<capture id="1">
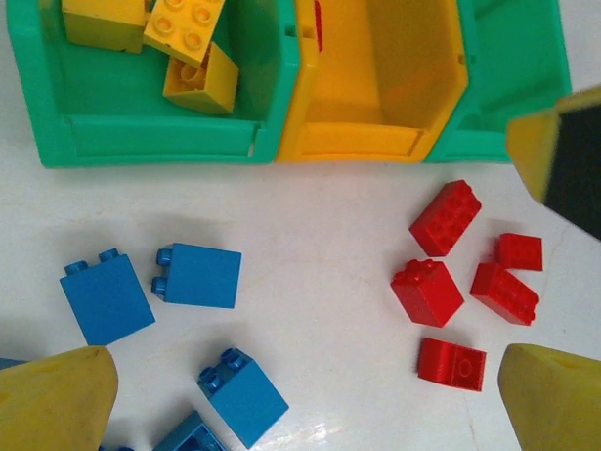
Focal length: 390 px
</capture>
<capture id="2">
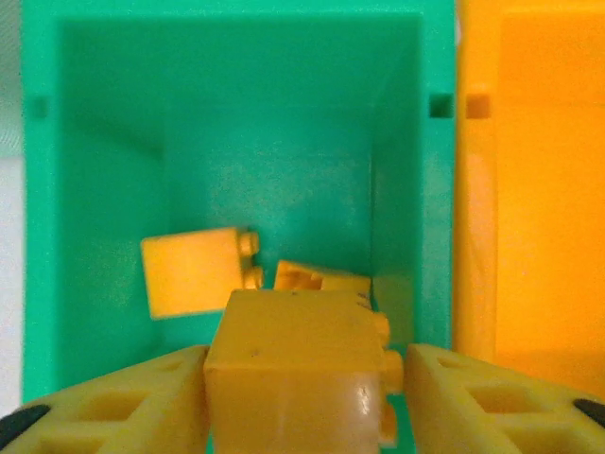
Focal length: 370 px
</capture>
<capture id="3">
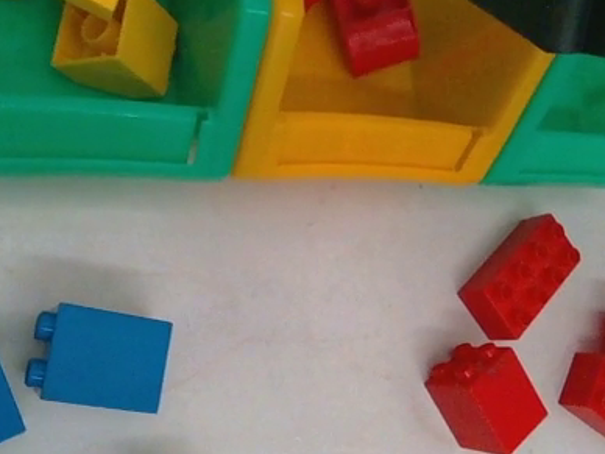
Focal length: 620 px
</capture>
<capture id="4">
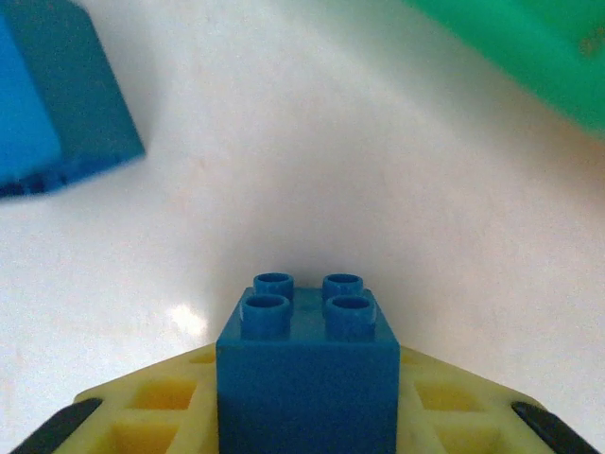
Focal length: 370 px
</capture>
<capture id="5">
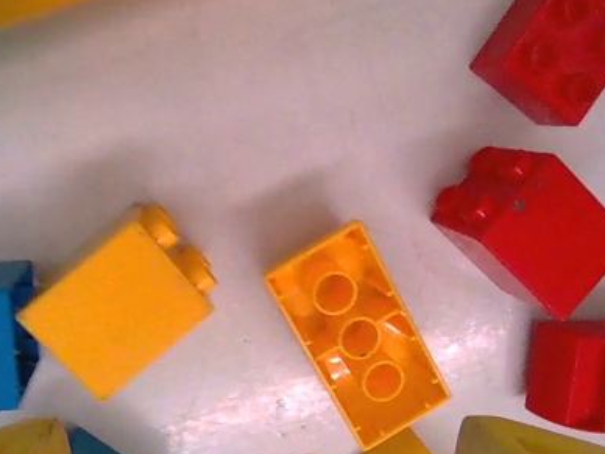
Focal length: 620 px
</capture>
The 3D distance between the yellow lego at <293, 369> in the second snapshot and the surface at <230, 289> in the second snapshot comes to 3.1 inches.
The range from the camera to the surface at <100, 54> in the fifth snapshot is 6.6 inches.
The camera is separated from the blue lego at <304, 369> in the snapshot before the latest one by 2.5 inches.
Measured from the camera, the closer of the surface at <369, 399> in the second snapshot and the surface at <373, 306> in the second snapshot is the surface at <369, 399> in the second snapshot.
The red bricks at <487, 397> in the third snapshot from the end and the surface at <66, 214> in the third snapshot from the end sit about 7.5 inches from each other.
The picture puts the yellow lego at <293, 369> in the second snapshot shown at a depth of 2.9 inches.
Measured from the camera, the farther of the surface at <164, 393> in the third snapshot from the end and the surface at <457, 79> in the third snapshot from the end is the surface at <457, 79> in the third snapshot from the end.
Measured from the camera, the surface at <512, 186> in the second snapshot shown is 6.8 inches away.
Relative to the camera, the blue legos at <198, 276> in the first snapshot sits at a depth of 8.2 inches.
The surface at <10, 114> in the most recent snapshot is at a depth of 6.5 inches.
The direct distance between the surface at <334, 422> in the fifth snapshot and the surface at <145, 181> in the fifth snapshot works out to 4.0 inches.
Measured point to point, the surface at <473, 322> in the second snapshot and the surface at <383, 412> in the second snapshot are 1.5 inches apart.
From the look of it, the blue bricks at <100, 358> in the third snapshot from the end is 7.7 inches from the camera.
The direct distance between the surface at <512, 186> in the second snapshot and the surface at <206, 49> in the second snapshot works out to 5.7 inches.
